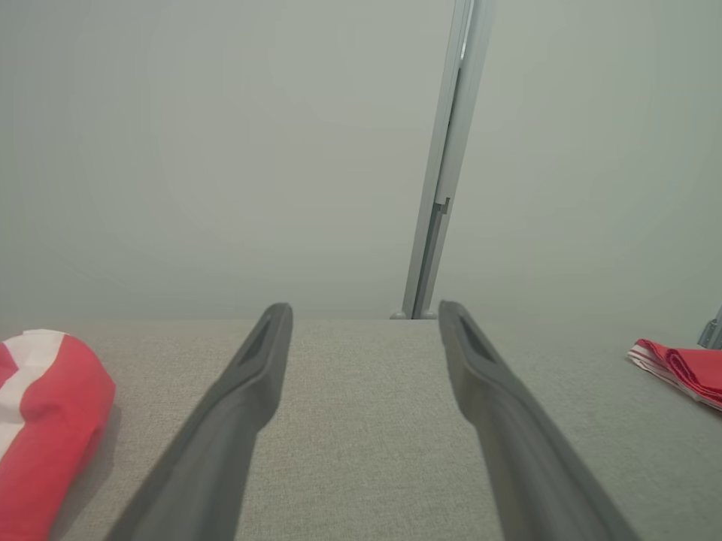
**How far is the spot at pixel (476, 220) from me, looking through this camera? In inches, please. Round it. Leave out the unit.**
31

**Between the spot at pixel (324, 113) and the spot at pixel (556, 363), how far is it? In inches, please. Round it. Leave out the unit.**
21

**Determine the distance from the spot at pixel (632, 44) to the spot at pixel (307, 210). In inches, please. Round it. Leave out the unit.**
28

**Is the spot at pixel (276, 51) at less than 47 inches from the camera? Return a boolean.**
true

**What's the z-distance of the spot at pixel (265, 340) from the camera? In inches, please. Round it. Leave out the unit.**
3

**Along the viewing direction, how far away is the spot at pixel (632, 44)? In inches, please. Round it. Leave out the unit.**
28

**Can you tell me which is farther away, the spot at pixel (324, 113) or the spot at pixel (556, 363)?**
spot at pixel (324, 113)

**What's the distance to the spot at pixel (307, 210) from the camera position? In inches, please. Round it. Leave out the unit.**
27

